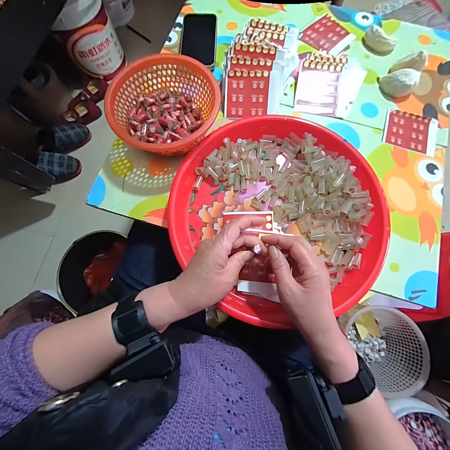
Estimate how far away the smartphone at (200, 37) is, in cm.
43.7
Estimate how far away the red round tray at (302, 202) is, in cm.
33.1
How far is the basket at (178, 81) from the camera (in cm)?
35.7
